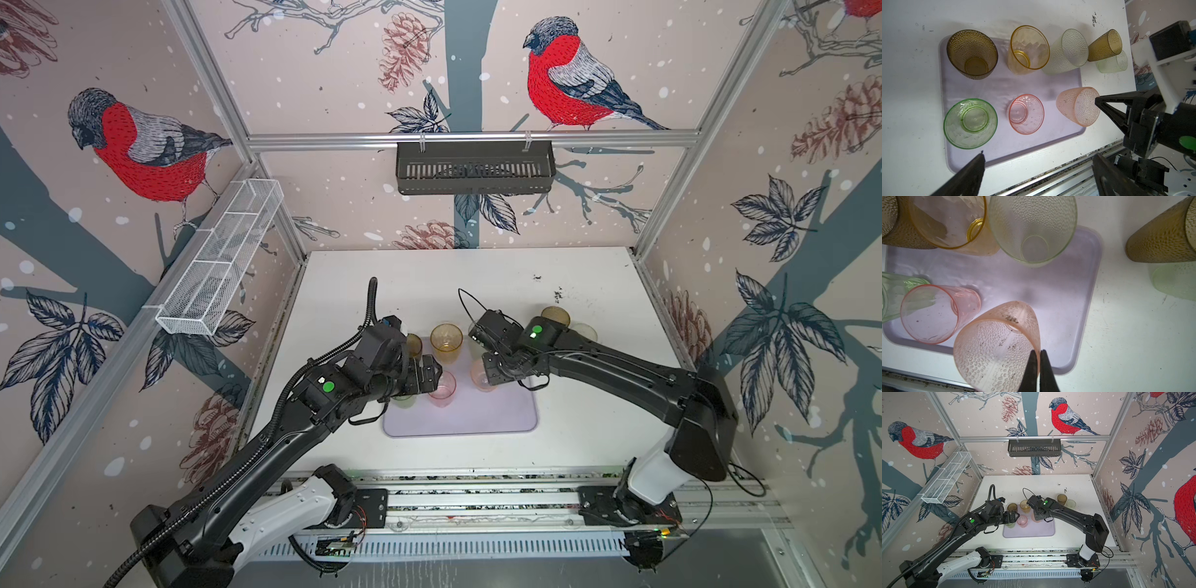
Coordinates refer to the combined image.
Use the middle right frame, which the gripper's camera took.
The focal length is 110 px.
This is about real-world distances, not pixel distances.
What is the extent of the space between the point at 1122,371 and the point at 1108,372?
30 millimetres

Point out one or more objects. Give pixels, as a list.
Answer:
- pink dimpled glass (997, 345)

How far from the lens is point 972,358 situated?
0.329 ft

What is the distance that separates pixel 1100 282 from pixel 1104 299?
0.033 metres

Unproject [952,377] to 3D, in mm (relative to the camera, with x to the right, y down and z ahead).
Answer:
(-182, 167, 231)

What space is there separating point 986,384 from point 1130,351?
0.279 metres

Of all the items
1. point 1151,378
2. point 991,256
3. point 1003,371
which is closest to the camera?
point 1003,371

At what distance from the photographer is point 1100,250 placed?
0.694 feet

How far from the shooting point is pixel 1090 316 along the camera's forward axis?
0.737 ft

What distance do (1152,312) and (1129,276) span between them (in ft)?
0.278

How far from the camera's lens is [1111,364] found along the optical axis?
0.235m

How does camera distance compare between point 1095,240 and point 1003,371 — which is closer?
point 1003,371

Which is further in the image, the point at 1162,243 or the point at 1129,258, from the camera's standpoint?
the point at 1129,258

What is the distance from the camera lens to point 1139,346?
0.233 metres

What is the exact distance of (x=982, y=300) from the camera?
0.216 metres

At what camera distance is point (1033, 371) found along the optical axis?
0.070m

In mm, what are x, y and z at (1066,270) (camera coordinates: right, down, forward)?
(54, -39, 213)

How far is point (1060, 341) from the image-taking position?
0.739 ft
